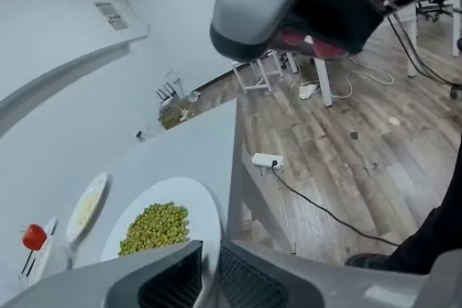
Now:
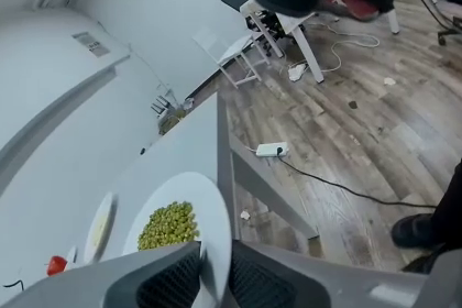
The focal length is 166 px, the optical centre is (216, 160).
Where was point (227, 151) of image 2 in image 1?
[239, 166]
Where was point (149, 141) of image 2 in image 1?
[146, 125]
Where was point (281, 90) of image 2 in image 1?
[288, 105]
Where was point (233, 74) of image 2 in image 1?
[245, 78]
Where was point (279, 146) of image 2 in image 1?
[275, 159]
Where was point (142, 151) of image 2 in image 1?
[139, 134]
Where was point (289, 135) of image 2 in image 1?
[287, 151]
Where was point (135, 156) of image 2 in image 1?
[133, 141]
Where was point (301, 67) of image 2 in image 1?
[313, 87]
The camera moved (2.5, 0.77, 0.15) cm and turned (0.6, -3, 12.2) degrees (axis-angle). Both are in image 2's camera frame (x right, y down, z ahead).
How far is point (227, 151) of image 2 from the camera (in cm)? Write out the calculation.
Match in image 1: (239, 166)
Lens distortion: small
Corrected for the turn = (239, 166) rotated by (-0.6, 3, -12.2) degrees = (249, 162)
Parallax in x = 249 - 227 = 22 px
Pixels from centre = 249 - 216 = 33 px
Depth = (focal length * move right - pixels from centre * move ahead) / parallax = (166 * 2.5 - 33 * 0.15) / 22 = (415 - 4.95) / 22 = 410.05 / 22 = 18.6 cm
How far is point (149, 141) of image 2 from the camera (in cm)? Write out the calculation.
Match in image 1: (146, 125)
Lens distortion: small
Corrected for the turn = (146, 125) rotated by (-0.6, 3, -12.2) degrees = (151, 142)
Parallax in x = 151 - 149 = 2 px, too small to triangulate
Estimated depth ~ 217.1 cm
